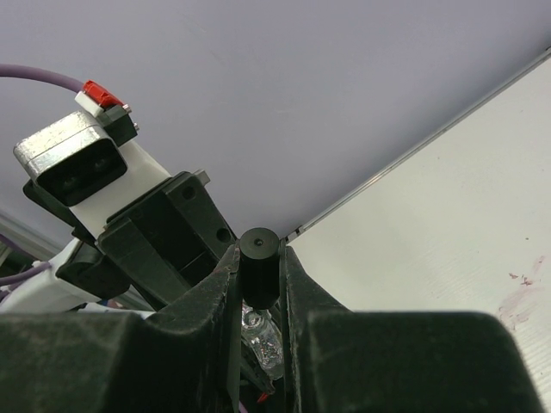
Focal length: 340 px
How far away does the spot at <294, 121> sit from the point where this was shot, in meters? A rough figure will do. Approximately 0.62 meters.
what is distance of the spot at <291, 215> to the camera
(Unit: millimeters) Approximately 740 millimeters.
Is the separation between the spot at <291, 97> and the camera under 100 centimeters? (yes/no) Yes.
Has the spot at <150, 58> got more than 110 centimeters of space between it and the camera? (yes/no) No.
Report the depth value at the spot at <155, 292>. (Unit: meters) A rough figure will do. Approximately 0.22 meters.
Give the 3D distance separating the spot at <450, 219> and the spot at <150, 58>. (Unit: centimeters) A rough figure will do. Approximately 52 centimeters.
